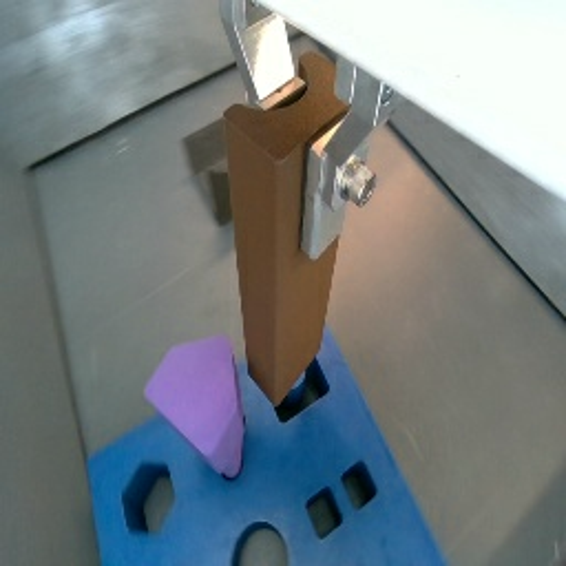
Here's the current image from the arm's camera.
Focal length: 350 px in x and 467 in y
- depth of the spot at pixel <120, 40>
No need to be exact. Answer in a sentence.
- Along the camera's viewing axis, the spot at pixel <120, 40> is 52 cm out.
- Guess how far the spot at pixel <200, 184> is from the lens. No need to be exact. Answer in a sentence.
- From the viewpoint of this photo, the spot at pixel <200, 184> is 48 cm away.
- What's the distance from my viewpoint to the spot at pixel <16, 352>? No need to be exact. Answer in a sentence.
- The distance from the camera to the spot at pixel <16, 352> is 34 cm.
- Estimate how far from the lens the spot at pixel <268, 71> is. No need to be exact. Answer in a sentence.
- From where the picture was taken, the spot at pixel <268, 71> is about 13 cm away.
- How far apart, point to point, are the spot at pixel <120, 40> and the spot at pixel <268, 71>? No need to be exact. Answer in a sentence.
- The segment joining the spot at pixel <120, 40> and the spot at pixel <268, 71> has a length of 51 cm.
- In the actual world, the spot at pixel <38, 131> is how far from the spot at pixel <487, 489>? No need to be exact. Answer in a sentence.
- The actual distance between the spot at pixel <38, 131> and the spot at pixel <487, 489> is close to 65 cm.
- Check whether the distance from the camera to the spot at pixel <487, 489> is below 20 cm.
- no
